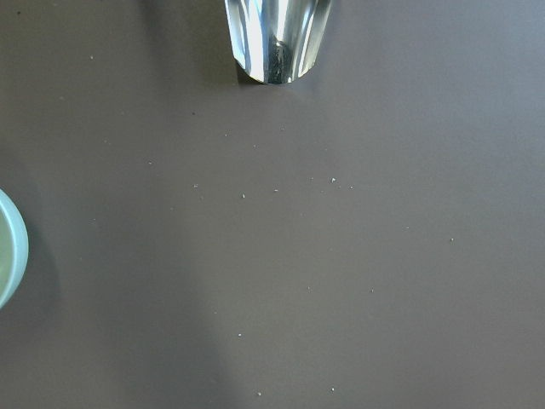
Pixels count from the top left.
Operator: How far from the camera would you say the spot at (x=312, y=86) is (m)?
Robot: Approx. 0.346 metres.
Operator: How far from the camera would you say the spot at (x=363, y=182) is (m)?
Robot: Approx. 0.351 metres.
Operator: How far from the camera would you say the spot at (x=105, y=49) is (m)?
Robot: Approx. 0.335 metres.
Operator: How far from the camera would you say the spot at (x=392, y=305) is (m)?
Robot: Approx. 0.355 metres.
Operator: How far from the camera would you say the spot at (x=375, y=260) is (m)?
Robot: Approx. 0.353 metres.
